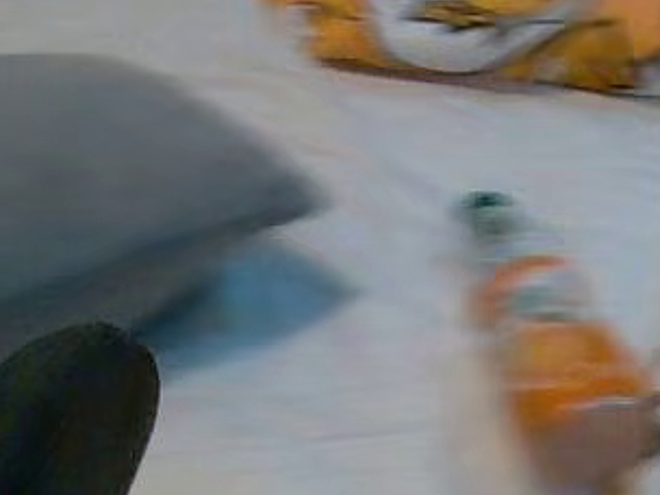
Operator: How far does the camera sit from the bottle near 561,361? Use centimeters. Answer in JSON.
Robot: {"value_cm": 35}
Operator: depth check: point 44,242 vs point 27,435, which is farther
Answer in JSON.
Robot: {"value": "point 44,242"}
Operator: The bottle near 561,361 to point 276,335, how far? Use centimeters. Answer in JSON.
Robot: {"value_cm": 18}
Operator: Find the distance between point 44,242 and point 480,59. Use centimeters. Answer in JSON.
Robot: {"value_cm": 42}
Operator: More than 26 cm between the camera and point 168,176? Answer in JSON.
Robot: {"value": true}
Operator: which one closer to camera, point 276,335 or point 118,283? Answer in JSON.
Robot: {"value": "point 118,283"}
